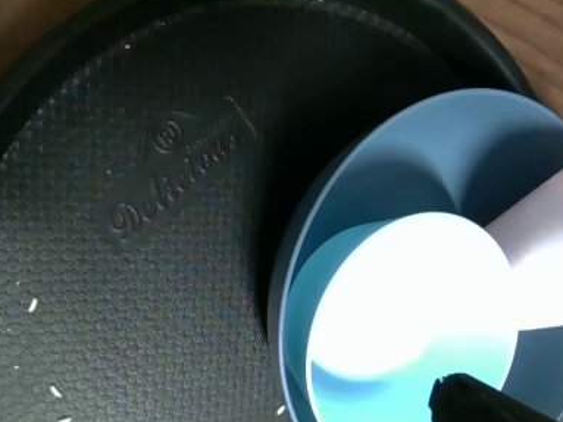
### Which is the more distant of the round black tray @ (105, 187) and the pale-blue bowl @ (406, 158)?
the pale-blue bowl

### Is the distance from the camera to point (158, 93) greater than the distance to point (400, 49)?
no

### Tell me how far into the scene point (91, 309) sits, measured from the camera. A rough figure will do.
about 0.20m

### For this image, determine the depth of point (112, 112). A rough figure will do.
about 0.20m

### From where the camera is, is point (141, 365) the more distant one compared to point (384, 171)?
no

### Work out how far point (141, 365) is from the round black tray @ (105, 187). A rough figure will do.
about 0.08m

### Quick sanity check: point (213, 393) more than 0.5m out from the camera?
no

